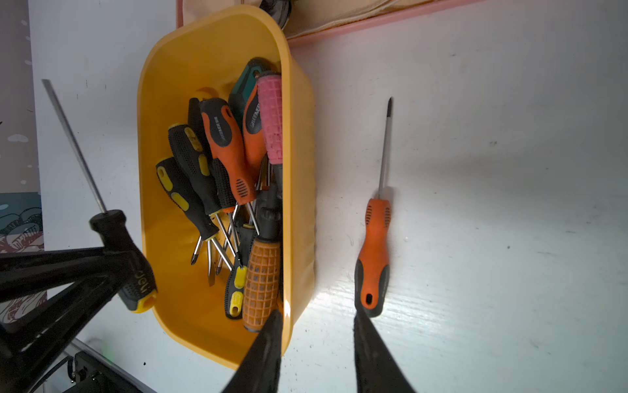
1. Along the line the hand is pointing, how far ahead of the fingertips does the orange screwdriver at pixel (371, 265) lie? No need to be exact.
60 millimeters.
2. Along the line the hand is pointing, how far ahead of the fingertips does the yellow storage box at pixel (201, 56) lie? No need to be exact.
168 millimeters.
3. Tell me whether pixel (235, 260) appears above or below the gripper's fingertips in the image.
Above.
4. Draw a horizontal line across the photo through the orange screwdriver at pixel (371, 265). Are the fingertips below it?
Yes.
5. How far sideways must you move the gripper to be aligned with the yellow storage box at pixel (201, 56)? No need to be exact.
105 millimeters left.
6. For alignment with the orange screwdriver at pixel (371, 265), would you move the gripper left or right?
Right.
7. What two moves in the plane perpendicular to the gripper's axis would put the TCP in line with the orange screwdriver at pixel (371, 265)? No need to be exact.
41 millimeters right; 27 millimeters down.
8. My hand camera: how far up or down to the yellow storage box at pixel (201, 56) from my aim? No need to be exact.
103 millimeters up.
